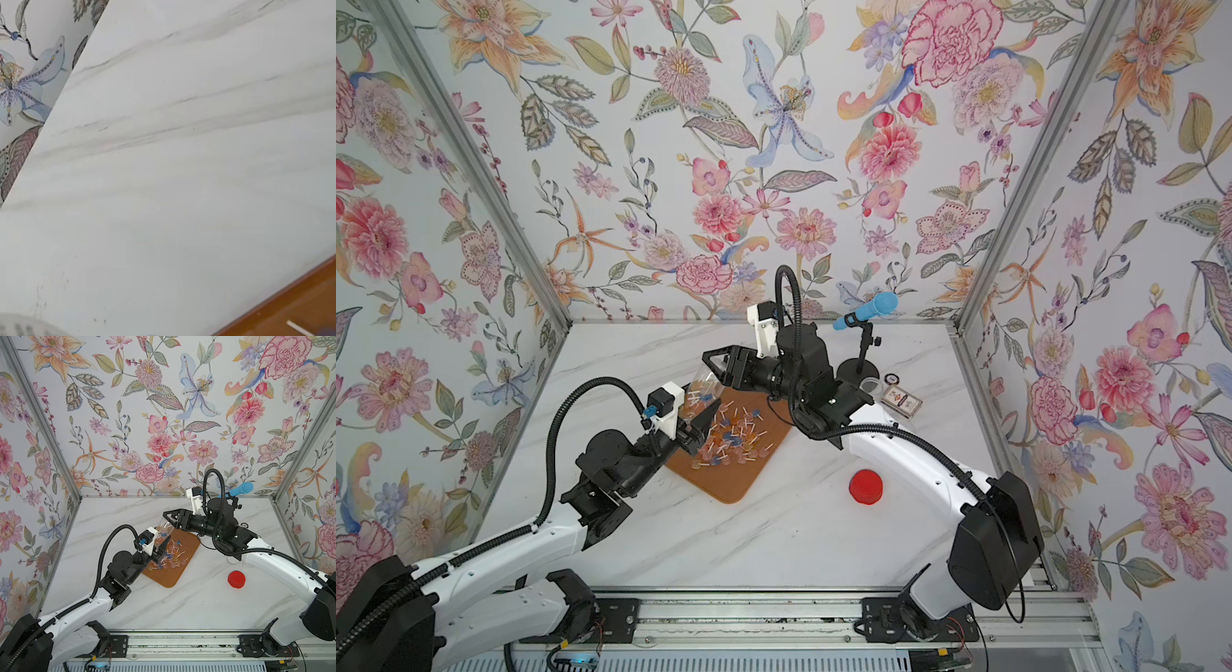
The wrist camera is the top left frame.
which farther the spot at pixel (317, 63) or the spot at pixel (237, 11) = spot at pixel (237, 11)
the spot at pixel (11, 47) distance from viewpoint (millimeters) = 695
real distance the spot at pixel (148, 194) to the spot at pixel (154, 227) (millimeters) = 37
